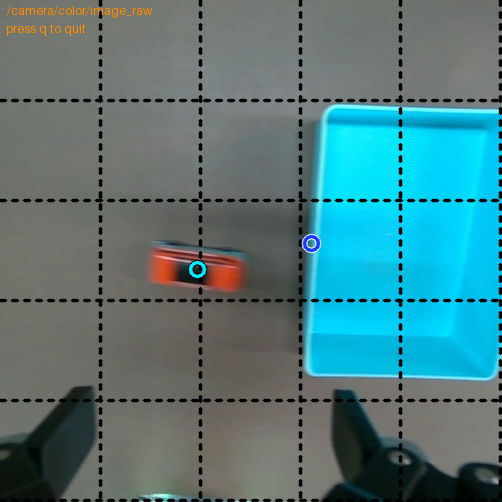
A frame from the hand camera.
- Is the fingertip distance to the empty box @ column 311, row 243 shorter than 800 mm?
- Yes.
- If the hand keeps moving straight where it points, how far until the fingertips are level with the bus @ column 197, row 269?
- It's 369 mm.
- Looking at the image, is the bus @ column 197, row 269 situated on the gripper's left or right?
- Pretty sure it's left.
